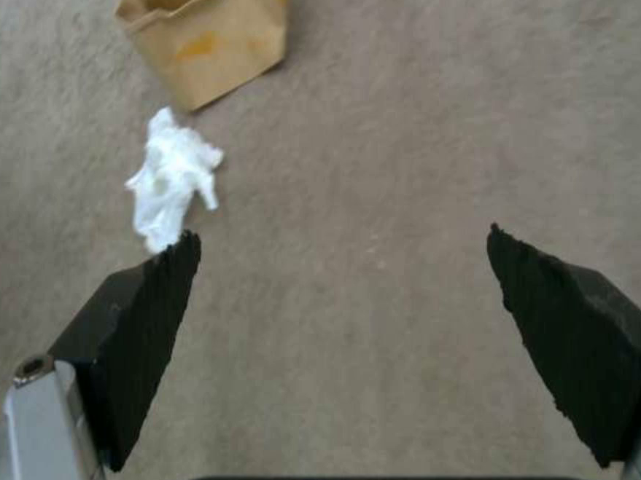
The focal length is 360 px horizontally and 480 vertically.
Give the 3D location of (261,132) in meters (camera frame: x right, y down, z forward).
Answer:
(-0.060, -0.081, 0.361)

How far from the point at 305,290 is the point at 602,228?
0.783 feet

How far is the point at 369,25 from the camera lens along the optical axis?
13.74 inches

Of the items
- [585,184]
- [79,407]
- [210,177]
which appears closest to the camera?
[79,407]

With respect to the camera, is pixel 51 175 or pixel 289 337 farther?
pixel 51 175

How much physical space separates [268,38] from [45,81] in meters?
0.316

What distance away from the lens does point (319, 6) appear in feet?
1.202

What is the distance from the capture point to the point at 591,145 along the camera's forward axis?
28.4 cm

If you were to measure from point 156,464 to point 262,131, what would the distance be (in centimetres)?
26.3

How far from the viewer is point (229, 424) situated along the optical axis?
32.0 cm

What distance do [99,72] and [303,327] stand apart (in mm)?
347

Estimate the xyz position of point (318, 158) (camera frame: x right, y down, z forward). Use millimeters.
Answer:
(-2, -58, 341)

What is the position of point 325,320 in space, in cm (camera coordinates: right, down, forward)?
(0.4, 5.3, 31.4)

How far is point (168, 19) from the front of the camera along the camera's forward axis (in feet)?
1.113

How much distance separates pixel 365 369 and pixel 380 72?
0.674ft

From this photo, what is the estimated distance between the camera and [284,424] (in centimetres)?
30.9

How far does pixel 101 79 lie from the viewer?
16.78 inches

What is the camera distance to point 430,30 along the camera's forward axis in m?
0.332

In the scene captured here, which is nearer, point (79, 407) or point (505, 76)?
point (79, 407)

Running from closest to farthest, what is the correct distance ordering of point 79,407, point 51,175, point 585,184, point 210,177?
point 79,407 → point 585,184 → point 210,177 → point 51,175

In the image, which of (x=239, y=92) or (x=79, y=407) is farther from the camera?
(x=239, y=92)

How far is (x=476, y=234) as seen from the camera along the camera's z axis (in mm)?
294

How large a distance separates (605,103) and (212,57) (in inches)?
13.77
